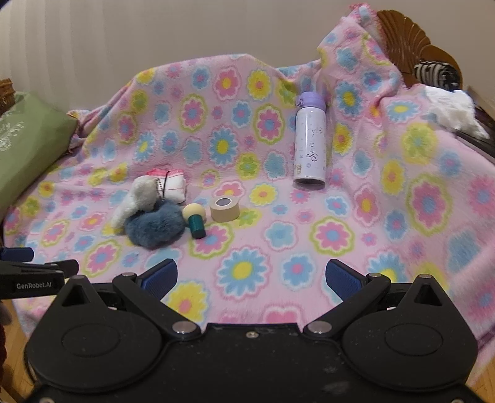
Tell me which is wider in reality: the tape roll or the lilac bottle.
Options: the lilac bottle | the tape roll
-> the lilac bottle
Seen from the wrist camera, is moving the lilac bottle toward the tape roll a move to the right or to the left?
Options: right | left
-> left
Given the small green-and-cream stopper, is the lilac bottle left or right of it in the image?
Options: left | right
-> right
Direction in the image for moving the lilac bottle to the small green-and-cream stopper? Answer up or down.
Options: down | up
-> down
